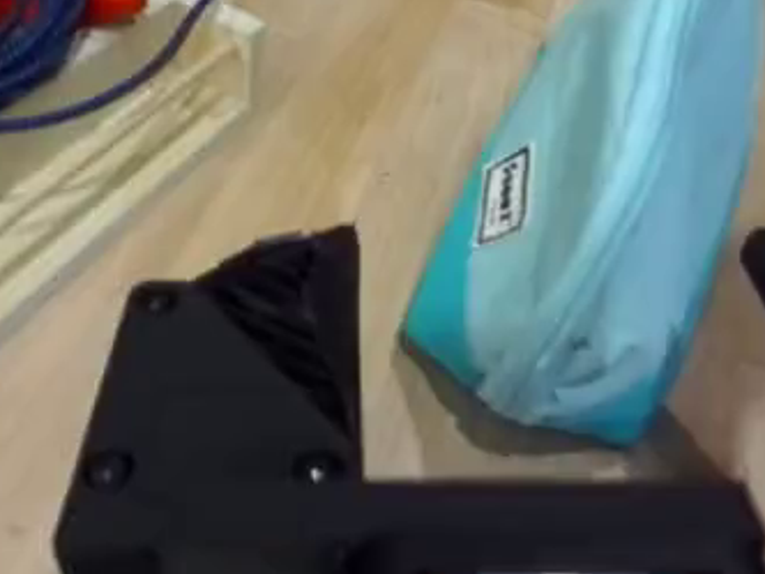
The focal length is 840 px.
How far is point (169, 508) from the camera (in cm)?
9.9
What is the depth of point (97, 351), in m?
0.245
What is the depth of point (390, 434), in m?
0.240
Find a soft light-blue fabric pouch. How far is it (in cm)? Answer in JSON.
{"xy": [567, 275], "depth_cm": 19.4}
